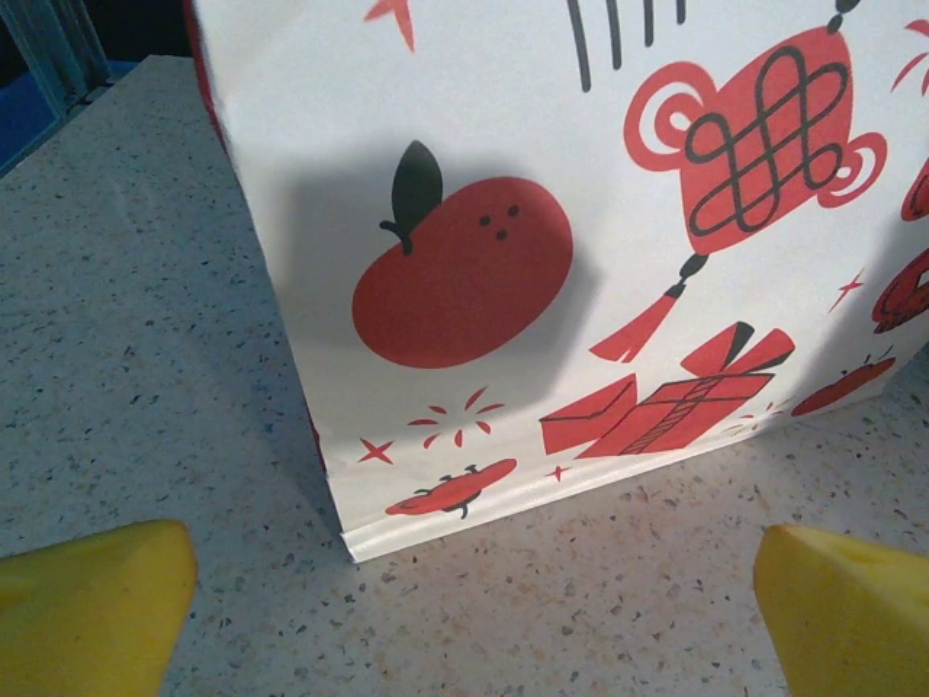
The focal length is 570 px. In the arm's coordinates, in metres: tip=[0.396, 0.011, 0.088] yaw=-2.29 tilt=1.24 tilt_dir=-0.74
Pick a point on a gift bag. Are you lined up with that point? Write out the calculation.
Gift bag: at (585, 243)
Going straight down, the gripper lands at: (454, 679)
Error right in the picture: about 0.018 m
Error up in the picture: about 0.041 m
Picture right, in the arm's axes = (cos(yaw), sin(yaw)) = (cos(-2.29), sin(-2.29)) = (-0.659, -0.752)
Picture up, in the arm's axes = (-sin(yaw), cos(yaw)) = (0.752, -0.659)
Move = error right * picture right + error up * picture up = 0.018 * (-0.659, -0.752) + 0.041 * (0.752, -0.659) = (0.019, -0.041) m
New position = tip + move = (0.396, 0.011) + (0.019, -0.041) = (0.415, -0.030) m
Distance to move = sqrt(0.019^2 + (-0.041)^2) = 0.045 m
Lined up (within 0.02 m)? 0.045 >= 0.02, so no
